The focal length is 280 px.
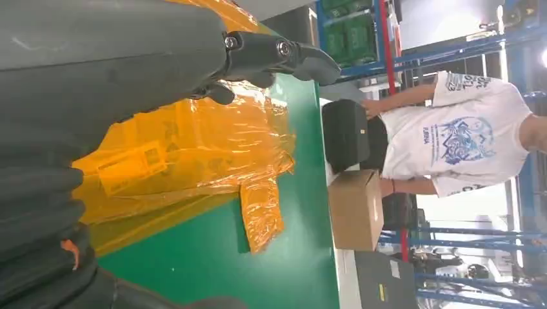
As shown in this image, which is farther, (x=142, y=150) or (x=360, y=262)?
(x=360, y=262)

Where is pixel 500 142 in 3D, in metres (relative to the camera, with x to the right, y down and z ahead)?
(0.862, -0.052, 1.052)

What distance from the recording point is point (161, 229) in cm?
31.9

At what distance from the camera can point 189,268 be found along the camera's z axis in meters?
0.350

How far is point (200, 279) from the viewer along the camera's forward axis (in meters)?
0.363

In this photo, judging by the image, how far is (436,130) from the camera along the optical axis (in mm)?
1127

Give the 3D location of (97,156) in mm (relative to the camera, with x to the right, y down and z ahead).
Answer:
(-169, 1, 256)

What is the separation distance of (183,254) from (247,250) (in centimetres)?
13.8

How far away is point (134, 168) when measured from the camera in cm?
28.8

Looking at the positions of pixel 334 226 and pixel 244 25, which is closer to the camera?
pixel 244 25

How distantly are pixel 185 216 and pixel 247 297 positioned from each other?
193mm

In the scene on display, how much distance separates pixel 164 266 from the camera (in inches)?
12.56

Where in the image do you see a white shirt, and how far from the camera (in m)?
[464,142], 1.090 m

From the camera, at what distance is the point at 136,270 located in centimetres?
28.8

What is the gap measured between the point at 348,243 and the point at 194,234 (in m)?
0.597

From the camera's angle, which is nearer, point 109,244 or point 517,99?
point 109,244

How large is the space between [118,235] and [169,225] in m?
0.063

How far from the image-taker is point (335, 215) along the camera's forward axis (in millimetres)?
842
